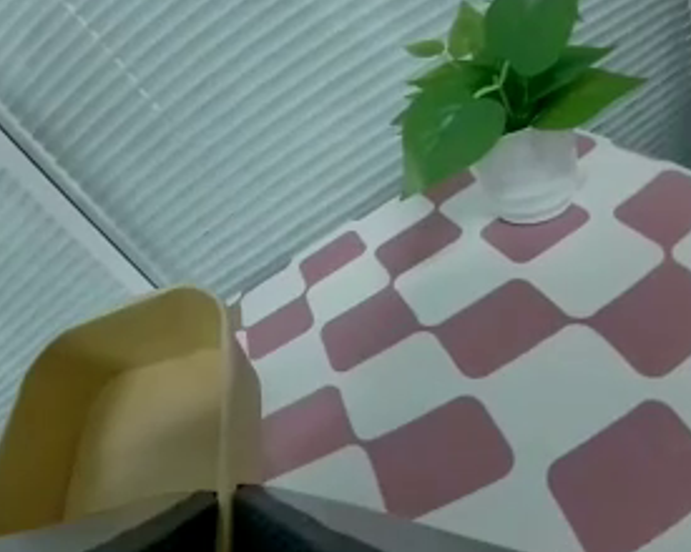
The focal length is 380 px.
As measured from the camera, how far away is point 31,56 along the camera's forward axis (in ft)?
1.01

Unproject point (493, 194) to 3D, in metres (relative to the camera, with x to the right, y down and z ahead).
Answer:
(0.129, -0.070, 0.333)

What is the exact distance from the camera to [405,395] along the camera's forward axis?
274 millimetres

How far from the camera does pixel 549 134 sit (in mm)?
270

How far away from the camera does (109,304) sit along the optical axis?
1.584ft

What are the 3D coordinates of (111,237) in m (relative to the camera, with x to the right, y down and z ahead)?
(-0.297, -0.055, 0.426)

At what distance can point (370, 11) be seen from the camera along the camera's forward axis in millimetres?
410

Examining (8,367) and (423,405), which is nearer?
(423,405)

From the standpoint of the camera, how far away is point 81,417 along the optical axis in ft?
0.46

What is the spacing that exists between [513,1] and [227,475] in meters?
0.27

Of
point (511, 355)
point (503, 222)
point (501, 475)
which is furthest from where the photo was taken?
point (503, 222)

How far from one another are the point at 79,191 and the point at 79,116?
0.10 m

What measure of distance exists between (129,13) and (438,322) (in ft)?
1.47

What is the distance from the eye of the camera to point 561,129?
24.2 cm

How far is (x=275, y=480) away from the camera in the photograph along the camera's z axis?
262mm

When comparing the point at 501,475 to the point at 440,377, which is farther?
the point at 440,377

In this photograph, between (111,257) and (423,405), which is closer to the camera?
(423,405)

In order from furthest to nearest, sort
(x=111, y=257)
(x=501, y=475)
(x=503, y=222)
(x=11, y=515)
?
(x=111, y=257) > (x=503, y=222) > (x=501, y=475) > (x=11, y=515)

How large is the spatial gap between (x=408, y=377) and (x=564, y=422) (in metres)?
0.11

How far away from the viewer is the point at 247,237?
504 millimetres

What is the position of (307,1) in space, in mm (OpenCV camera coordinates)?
(-26, -311, 385)

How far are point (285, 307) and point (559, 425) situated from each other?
0.29m

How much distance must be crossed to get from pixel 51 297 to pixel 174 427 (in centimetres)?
47.8
